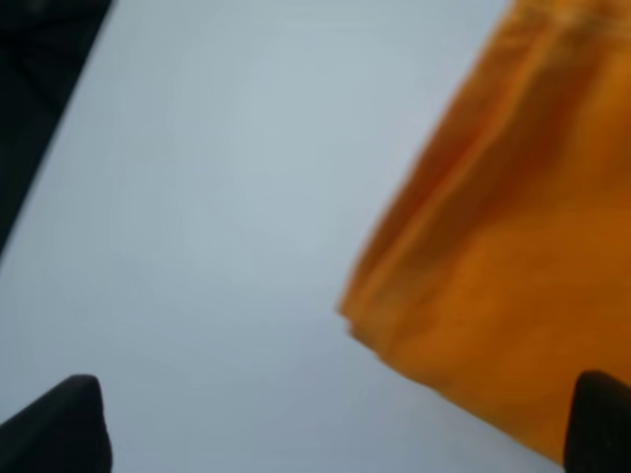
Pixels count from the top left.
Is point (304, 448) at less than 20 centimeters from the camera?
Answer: no
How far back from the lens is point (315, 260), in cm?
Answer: about 35.8 centimeters
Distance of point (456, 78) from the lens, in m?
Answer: about 0.304 meters
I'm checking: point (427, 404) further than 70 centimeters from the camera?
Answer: no
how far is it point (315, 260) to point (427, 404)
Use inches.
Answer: about 4.2 inches
